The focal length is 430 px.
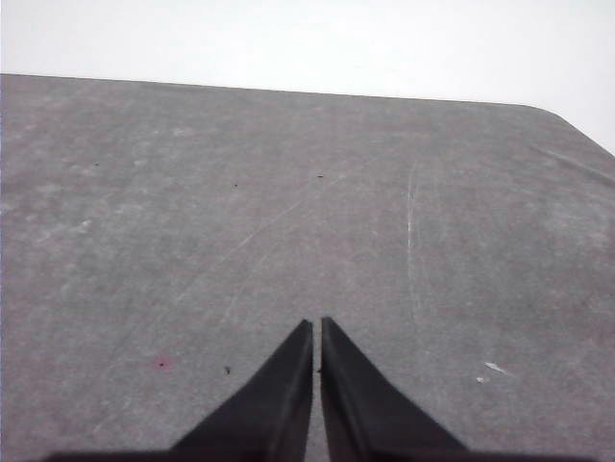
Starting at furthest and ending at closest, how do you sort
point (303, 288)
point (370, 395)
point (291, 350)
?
point (303, 288) → point (291, 350) → point (370, 395)

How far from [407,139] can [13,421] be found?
0.48 metres

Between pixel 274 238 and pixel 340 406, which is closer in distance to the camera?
pixel 340 406

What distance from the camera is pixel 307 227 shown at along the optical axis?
369mm

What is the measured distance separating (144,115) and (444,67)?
439 millimetres

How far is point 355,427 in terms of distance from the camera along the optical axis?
0.07 m

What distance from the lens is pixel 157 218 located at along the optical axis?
1.197 ft

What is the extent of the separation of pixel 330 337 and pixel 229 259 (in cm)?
22.6

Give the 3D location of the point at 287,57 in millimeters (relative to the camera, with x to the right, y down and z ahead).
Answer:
(-42, -259, 657)

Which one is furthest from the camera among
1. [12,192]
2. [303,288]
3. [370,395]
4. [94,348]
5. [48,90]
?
[48,90]

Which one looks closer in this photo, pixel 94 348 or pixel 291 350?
pixel 291 350

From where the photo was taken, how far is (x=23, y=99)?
0.57 m

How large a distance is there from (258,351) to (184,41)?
0.55 m

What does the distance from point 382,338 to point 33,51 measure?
687mm

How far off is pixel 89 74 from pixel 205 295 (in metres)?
0.54

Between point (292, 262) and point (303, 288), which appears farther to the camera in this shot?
point (292, 262)

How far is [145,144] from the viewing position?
0.48 metres

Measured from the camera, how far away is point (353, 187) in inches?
17.08

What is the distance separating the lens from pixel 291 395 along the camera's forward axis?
0.271ft

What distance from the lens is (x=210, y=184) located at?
0.42 meters

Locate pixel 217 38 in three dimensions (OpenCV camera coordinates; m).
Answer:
(-0.145, -0.281, 0.643)

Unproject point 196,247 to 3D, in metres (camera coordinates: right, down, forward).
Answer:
(-0.092, 0.014, 0.335)

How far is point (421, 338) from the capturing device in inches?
10.79
